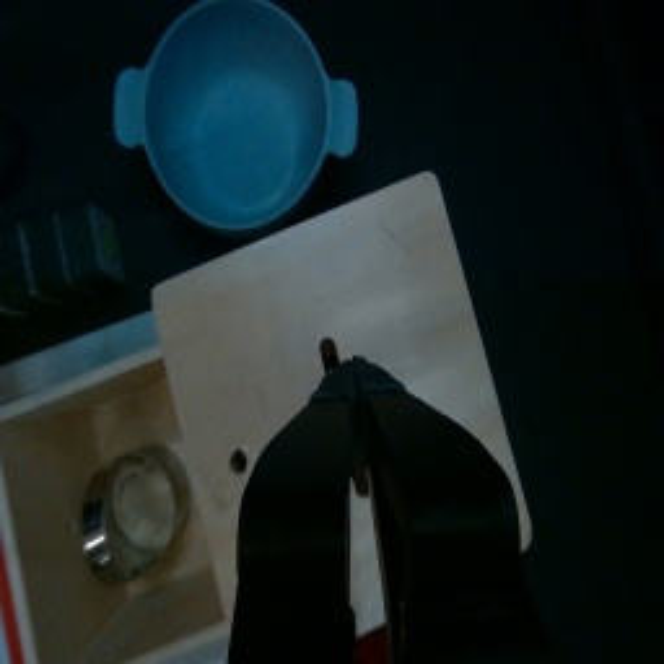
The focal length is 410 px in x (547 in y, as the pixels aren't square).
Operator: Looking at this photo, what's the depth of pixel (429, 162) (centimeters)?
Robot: I'd say 32.6 centimeters.
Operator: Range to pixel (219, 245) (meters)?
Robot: 0.312 meters from the camera.
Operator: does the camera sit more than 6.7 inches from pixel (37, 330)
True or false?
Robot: True.
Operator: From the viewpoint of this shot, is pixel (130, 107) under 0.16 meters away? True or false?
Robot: False.
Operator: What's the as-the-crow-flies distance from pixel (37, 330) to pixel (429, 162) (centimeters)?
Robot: Approximately 31.8 centimeters.
